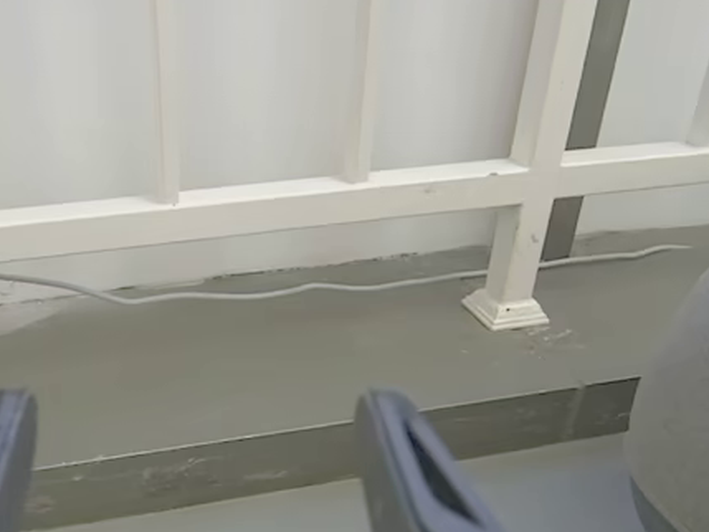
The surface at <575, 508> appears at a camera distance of 82 centimeters.
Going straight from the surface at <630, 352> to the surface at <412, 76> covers 42 centimeters.
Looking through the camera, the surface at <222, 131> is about 101 centimeters away.
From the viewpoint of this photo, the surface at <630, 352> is 96 centimeters away.
